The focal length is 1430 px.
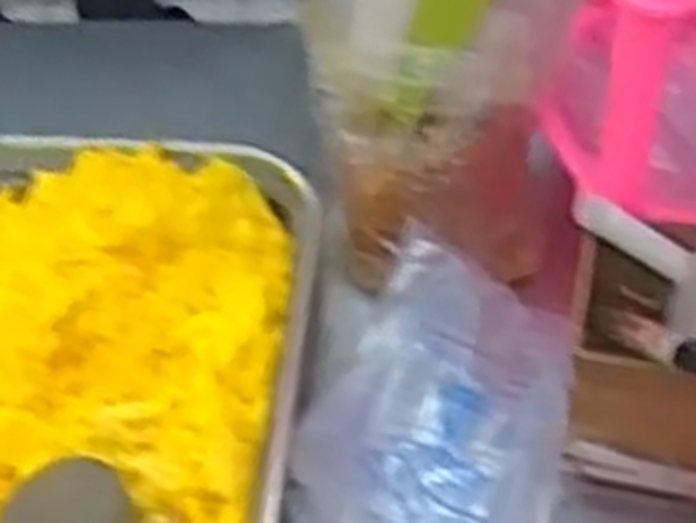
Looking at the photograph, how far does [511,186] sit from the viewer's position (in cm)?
71.3

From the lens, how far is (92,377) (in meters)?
0.643

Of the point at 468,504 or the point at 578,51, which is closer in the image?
the point at 468,504

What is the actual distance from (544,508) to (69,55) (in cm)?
42.6

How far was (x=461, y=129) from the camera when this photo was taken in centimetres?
67.9

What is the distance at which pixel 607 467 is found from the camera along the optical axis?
66.1 centimetres

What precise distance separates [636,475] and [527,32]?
0.691ft

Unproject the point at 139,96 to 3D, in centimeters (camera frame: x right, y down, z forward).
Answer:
(-12.7, -10.1, 87.4)

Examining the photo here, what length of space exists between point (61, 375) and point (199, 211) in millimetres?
100

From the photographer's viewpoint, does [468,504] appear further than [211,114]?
No

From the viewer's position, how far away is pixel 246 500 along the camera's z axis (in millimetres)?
600

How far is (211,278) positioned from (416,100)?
129mm

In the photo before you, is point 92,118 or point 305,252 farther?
point 92,118

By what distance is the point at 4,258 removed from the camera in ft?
2.246

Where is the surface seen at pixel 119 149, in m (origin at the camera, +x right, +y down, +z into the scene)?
(-0.115, -0.057, 0.724)

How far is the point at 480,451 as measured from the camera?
0.637m

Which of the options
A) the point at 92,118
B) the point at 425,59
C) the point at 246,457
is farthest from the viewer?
the point at 92,118

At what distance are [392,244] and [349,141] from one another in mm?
55

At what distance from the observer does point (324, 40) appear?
693 millimetres

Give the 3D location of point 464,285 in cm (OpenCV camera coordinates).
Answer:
(5.6, 1.2, 68.1)

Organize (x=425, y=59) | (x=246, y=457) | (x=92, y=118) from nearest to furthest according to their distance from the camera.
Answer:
1. (x=246, y=457)
2. (x=425, y=59)
3. (x=92, y=118)

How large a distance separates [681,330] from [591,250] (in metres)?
0.060

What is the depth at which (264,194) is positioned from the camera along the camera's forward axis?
0.718 metres
